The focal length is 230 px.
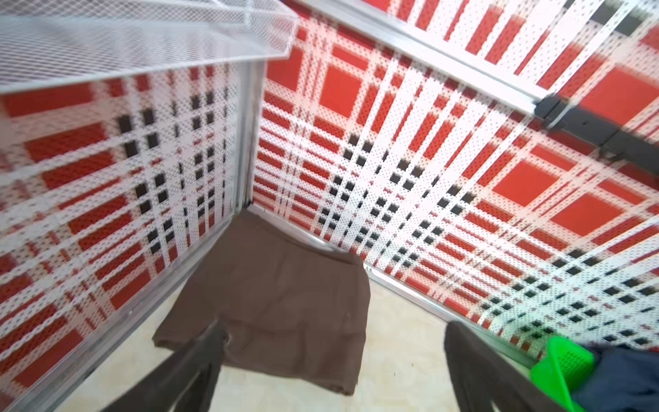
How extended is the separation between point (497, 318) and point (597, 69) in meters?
0.546

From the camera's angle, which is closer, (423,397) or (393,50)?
(393,50)

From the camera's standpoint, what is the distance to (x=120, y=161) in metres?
0.299

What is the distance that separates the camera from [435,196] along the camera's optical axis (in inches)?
19.01

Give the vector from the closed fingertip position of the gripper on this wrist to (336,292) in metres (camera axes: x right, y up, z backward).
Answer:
(0.008, -0.121, -0.385)

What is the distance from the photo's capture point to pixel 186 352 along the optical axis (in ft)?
0.245

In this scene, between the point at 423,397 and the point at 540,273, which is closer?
the point at 423,397

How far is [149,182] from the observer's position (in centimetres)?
35.6

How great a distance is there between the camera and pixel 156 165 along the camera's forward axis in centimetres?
35.3

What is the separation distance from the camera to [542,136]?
0.366 meters

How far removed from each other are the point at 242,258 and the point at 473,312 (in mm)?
606

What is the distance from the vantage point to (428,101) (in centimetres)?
39.2

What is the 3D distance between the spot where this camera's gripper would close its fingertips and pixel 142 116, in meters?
0.356

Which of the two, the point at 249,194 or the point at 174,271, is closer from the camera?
the point at 174,271

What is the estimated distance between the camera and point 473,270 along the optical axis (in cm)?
55.3

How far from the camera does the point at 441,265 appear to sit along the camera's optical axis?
1.898 feet

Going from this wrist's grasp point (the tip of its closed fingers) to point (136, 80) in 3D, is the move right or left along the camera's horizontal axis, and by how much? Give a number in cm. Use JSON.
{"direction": "left", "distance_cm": 23.4}

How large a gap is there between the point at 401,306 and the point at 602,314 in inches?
16.56

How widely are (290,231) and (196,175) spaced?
0.858 feet

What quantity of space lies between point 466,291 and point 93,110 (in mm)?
757

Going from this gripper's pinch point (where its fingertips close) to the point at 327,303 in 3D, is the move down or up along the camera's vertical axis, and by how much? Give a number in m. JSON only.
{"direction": "down", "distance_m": 0.136}

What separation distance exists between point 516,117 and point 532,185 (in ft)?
0.414

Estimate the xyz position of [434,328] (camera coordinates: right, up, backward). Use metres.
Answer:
(0.238, -0.273, -0.543)

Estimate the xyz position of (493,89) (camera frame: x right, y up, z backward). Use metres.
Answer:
(0.231, 0.154, -0.334)

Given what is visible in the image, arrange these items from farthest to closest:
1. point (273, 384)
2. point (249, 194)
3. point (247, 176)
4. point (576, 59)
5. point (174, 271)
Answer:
1. point (249, 194)
2. point (247, 176)
3. point (174, 271)
4. point (273, 384)
5. point (576, 59)

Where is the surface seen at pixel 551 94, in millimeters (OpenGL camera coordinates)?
(293, 138, -310)

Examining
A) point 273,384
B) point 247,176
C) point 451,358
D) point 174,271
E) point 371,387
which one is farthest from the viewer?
point 247,176
